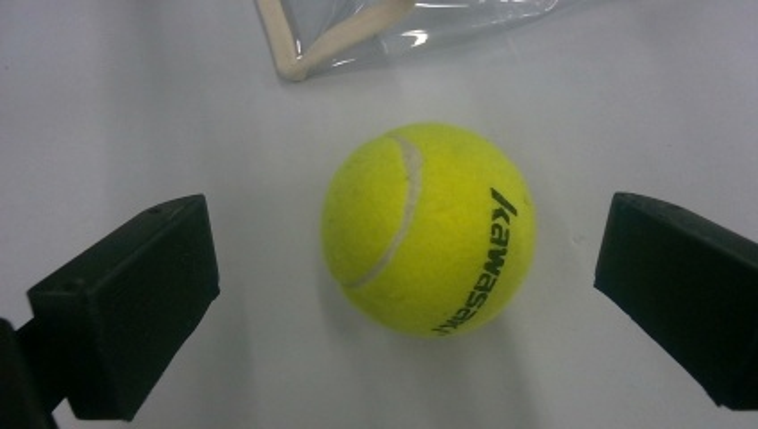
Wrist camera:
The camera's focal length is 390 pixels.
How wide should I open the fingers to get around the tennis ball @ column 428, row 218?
The real-world width of the tennis ball @ column 428, row 218 is close to 59 millimetres.

